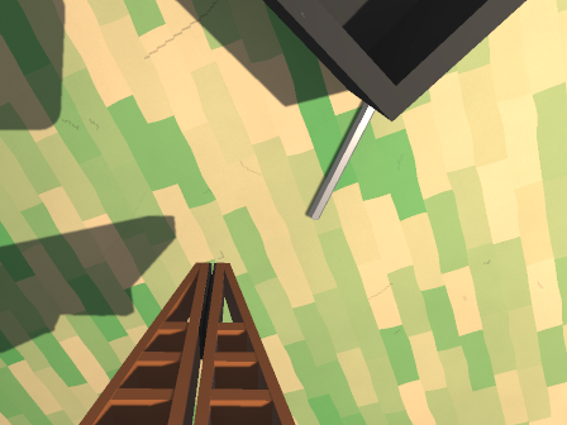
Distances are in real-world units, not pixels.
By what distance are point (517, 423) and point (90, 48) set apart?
10.58 inches

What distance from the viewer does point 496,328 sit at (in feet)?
0.644

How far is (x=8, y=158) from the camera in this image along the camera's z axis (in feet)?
0.479

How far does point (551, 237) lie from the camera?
0.577ft

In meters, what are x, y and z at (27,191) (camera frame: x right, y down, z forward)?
(-0.106, -0.009, 0.153)

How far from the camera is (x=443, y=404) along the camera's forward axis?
8.54 inches

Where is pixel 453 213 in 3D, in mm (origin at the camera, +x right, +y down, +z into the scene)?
(69, 0, 168)

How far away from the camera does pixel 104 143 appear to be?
0.146 meters

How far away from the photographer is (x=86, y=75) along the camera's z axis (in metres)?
0.134

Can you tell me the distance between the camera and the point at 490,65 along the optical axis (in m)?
0.143

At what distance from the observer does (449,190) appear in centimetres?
16.3

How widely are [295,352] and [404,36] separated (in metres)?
0.148

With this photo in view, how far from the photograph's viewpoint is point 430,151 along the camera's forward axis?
156mm

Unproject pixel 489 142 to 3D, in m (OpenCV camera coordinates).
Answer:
(0.077, -0.027, 0.155)
